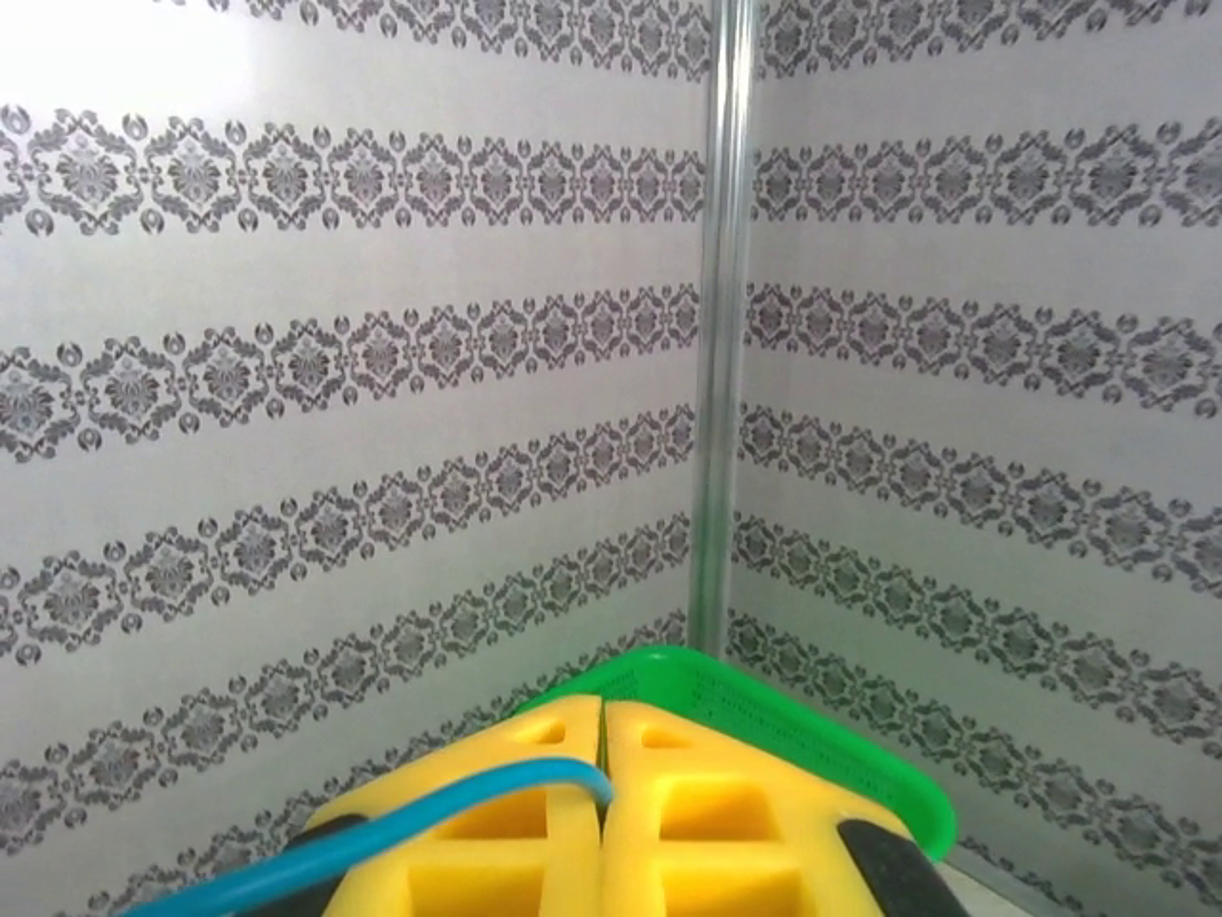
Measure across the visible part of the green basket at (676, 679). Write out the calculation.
Actual span ≈ 36.9 cm
Opposite edges: (585, 673), (949, 803)
Span in pixels = √((949 − 585)² + (803 − 673)²) = 387 px
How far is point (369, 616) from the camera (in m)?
0.654
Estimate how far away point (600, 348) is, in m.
0.756
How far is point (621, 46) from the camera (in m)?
0.684
